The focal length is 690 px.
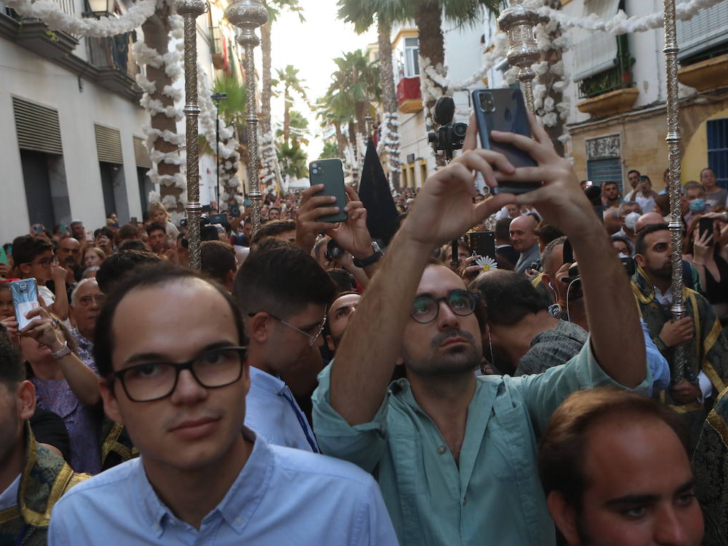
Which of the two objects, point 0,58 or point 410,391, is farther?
point 0,58

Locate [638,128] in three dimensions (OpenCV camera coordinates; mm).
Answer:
(5774, -3039, 14269)

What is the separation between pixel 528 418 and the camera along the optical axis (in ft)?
6.36

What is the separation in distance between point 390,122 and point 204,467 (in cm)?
2655

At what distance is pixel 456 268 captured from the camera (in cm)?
374

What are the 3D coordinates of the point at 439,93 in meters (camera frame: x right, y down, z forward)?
(1.83, -4.34, 16.65)

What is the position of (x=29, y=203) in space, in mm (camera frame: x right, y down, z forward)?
(-6586, -1376, 14146)

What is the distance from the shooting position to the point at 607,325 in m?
1.61

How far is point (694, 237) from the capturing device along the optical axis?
5.05 metres

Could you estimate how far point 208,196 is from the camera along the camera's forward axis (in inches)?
1208

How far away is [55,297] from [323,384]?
4589mm

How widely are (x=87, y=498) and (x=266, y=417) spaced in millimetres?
646

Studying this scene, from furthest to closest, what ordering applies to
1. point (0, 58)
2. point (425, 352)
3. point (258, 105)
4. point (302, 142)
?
point (302, 142)
point (258, 105)
point (0, 58)
point (425, 352)

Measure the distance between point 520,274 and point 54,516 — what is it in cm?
241

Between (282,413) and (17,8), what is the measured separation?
5971 mm

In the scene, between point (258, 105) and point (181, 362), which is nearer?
point (181, 362)

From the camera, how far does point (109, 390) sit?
5.09ft

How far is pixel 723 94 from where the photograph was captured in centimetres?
1096

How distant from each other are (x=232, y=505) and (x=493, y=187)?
0.86 meters

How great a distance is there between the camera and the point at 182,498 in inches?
58.6

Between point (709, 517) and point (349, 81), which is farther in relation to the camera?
point (349, 81)

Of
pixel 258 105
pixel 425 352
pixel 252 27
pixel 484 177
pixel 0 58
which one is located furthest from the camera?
pixel 258 105

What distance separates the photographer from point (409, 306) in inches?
60.5
